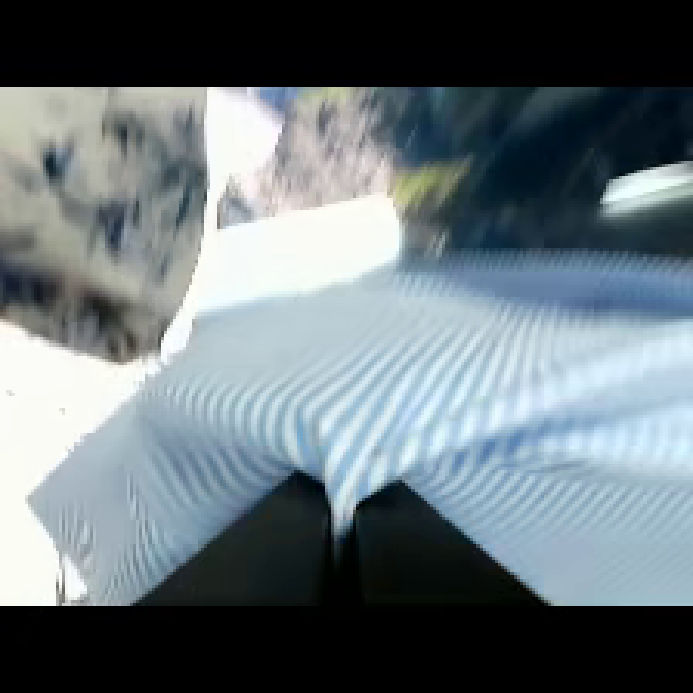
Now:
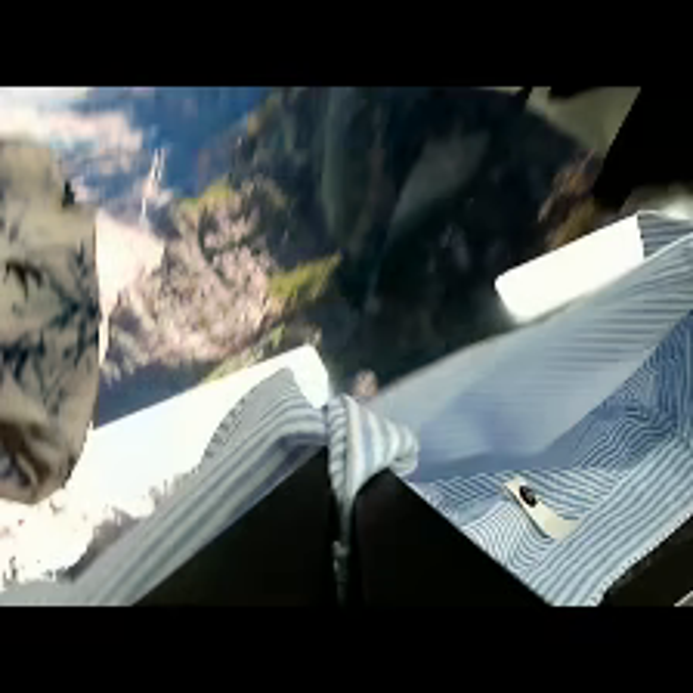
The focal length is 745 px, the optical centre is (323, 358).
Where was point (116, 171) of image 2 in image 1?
out of view
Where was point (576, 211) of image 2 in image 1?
out of view
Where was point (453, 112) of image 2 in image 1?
out of view
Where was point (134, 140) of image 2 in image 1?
out of view
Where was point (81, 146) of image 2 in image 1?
out of view
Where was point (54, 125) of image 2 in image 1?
out of view
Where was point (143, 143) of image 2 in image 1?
out of view
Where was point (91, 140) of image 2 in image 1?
out of view
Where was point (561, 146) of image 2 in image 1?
out of view
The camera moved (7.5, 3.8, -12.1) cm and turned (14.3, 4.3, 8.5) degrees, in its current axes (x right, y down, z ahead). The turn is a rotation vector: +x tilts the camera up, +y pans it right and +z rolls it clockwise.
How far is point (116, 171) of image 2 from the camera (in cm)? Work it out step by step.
Match in image 1: out of view, so can't triangulate
Depth by eye ≈ 76.8 cm
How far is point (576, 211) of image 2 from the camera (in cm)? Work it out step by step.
Match in image 1: out of view, so can't triangulate
Depth by eye ≈ 92.3 cm
